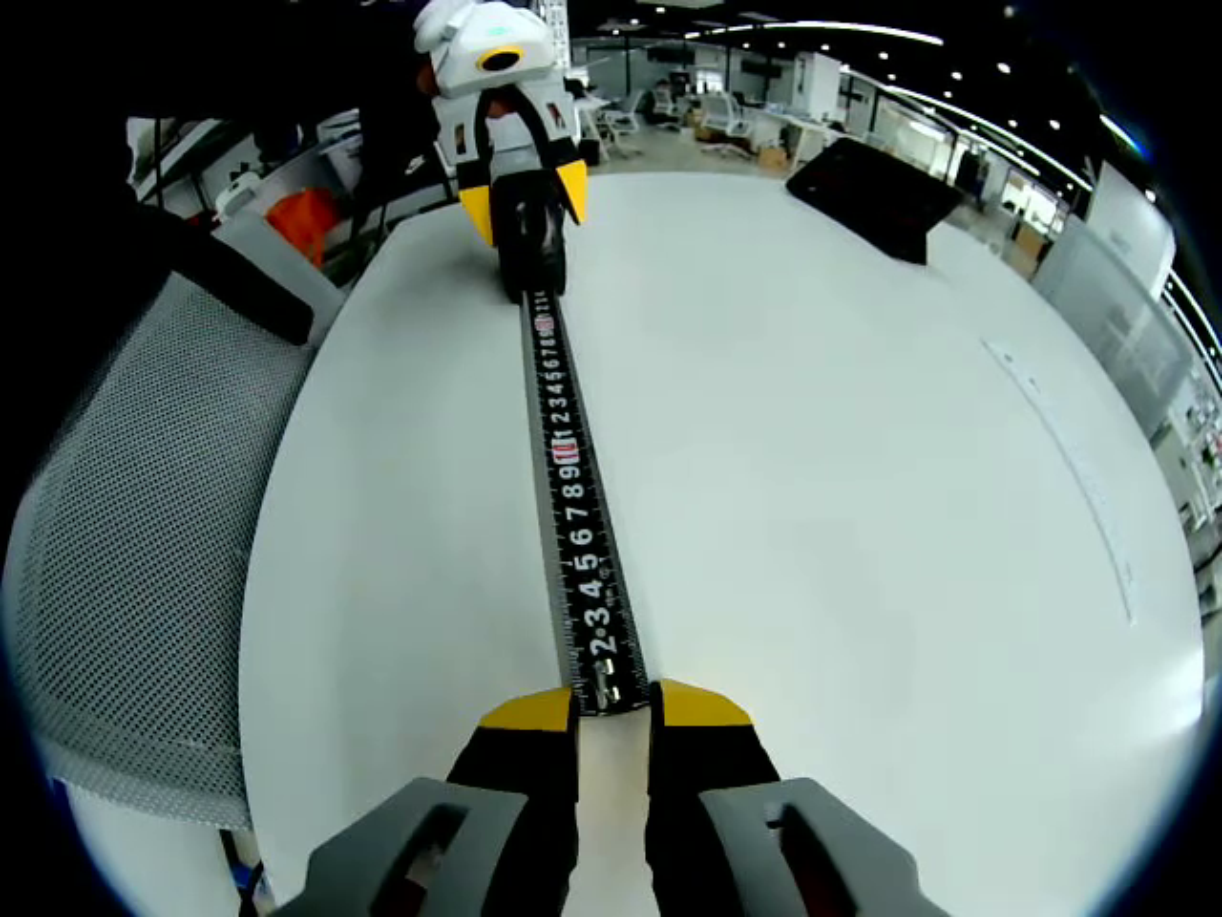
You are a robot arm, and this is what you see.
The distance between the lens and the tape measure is 13 cm.
